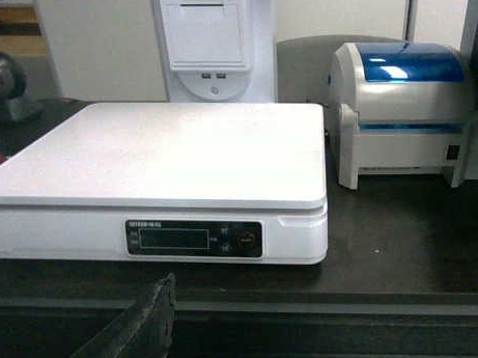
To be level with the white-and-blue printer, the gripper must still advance 42.9 centimeters.
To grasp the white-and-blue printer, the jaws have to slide right.
